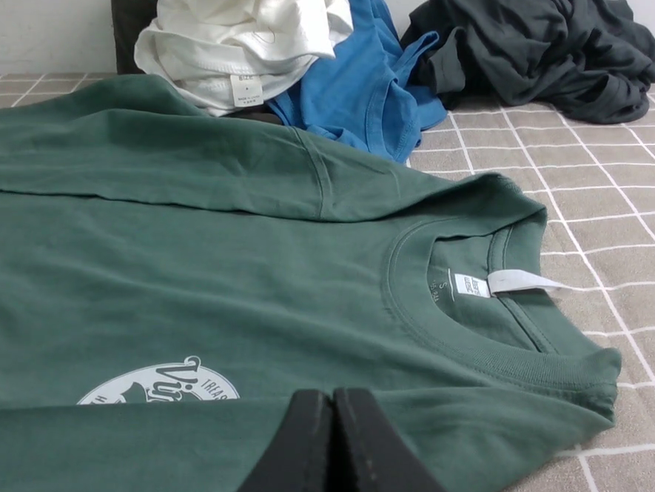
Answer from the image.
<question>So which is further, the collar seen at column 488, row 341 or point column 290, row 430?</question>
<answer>The collar seen at column 488, row 341</answer>
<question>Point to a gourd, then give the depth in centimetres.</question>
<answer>The camera can't see the gourd from here.</answer>
